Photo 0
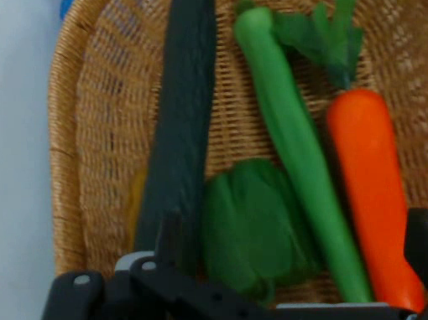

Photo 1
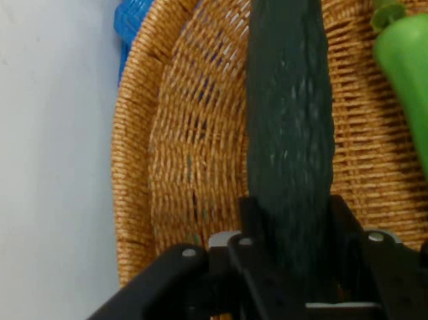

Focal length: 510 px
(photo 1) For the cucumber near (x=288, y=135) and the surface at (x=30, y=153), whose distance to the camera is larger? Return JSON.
{"estimate": "surface at (x=30, y=153)"}
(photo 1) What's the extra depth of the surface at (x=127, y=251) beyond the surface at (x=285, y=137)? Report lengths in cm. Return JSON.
{"estimate_cm": 5.4}
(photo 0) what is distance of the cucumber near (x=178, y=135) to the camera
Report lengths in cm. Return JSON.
{"estimate_cm": 29.8}
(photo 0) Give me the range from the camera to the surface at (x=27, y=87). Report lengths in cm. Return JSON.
{"estimate_cm": 51.8}
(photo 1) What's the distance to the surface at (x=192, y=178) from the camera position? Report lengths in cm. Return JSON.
{"estimate_cm": 27.9}
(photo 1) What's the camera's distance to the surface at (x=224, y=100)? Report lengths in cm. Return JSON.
{"estimate_cm": 29.2}
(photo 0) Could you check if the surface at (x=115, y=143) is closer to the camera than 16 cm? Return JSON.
{"estimate": false}
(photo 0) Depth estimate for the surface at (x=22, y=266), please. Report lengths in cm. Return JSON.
{"estimate_cm": 49.3}
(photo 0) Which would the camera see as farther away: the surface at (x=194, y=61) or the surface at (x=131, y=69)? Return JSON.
{"estimate": "surface at (x=131, y=69)"}
